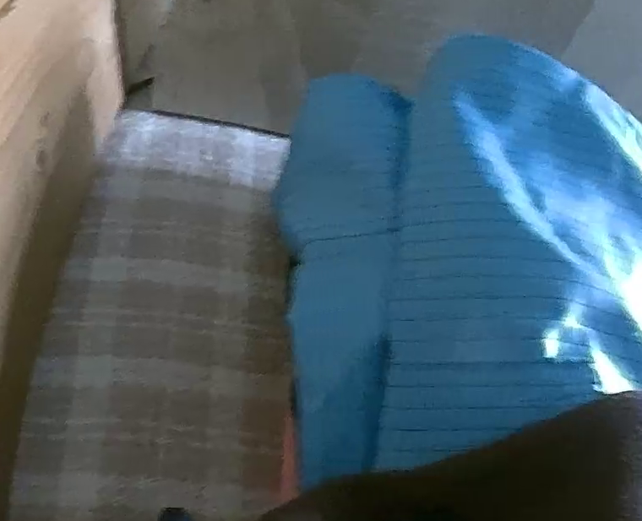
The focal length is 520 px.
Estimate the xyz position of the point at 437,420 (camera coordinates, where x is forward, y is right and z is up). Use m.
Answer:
(0.098, 0.023, -0.031)

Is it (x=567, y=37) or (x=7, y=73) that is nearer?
(x=7, y=73)

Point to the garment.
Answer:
[518,486]

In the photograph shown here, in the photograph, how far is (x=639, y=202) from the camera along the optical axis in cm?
14.2

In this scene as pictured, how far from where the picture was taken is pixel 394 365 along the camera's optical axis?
10.4 centimetres

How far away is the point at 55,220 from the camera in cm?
15.5

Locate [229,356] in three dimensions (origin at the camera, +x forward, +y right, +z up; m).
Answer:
(0.165, -0.030, -0.031)

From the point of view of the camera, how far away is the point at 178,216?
0.190m

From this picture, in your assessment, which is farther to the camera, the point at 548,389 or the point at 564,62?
the point at 564,62

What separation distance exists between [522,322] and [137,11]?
186 mm

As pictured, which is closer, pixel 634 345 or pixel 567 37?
pixel 634 345

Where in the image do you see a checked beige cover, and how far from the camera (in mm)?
(155, 317), 165 mm

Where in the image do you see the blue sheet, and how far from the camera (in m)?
(518, 251), 0.113 m

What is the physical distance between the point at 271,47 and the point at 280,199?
0.086 metres

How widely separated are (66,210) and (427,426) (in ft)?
0.449

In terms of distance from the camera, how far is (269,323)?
0.177 metres

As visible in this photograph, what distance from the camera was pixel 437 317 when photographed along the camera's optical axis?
0.106 metres

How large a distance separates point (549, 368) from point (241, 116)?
17.5 cm

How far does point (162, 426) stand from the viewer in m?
0.146

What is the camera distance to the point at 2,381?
121 millimetres
